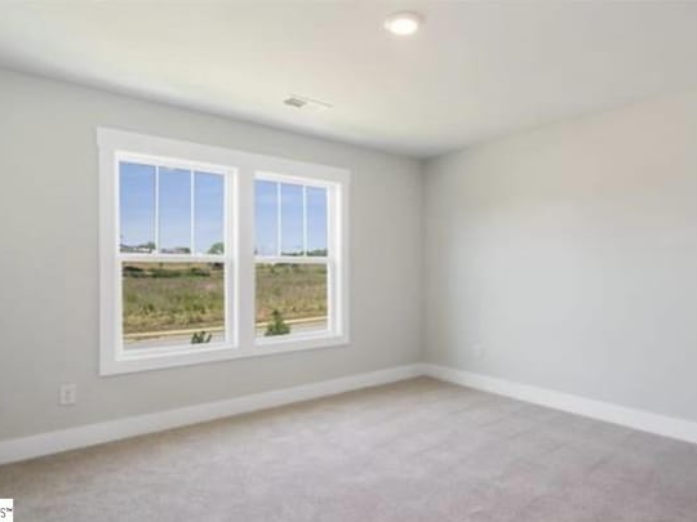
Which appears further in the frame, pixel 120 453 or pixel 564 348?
pixel 564 348

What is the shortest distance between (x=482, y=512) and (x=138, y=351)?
265 centimetres

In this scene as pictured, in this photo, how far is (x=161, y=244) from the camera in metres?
3.75

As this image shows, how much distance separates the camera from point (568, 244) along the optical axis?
4.04 meters

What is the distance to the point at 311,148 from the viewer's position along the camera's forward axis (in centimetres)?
451

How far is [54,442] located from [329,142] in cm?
329

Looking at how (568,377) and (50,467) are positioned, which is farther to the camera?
(568,377)

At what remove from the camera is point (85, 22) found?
2465 millimetres

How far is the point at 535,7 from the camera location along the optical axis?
2.26m

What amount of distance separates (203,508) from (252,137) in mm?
2890

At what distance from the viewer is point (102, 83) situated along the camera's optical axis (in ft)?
10.6

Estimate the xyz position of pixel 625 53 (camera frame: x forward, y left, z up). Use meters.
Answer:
(2.75, -1.62, 1.22)

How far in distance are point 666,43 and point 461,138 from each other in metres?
2.04

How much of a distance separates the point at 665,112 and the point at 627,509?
8.90 ft

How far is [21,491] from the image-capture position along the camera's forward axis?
259 centimetres

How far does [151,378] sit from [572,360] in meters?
3.40

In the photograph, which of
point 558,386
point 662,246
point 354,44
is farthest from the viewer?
point 558,386

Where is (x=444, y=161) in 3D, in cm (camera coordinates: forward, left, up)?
(516, -105, 109)

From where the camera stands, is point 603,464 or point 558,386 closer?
point 603,464

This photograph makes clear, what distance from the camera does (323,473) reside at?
282 cm

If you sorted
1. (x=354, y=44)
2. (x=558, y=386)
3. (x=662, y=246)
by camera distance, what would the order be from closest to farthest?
(x=354, y=44) → (x=662, y=246) → (x=558, y=386)

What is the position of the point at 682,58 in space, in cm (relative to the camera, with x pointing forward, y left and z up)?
(282, -201, 122)

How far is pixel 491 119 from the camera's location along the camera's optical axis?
13.0ft
